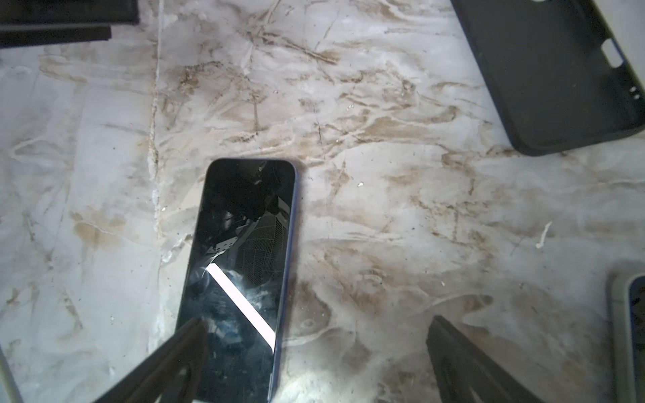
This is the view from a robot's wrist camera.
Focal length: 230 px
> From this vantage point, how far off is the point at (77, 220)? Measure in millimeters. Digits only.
190
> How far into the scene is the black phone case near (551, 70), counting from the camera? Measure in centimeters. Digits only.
15.4
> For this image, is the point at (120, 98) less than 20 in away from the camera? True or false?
True
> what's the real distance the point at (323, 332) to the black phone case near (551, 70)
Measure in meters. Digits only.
0.225
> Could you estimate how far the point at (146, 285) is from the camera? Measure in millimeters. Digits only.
166
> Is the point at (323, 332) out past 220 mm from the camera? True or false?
False
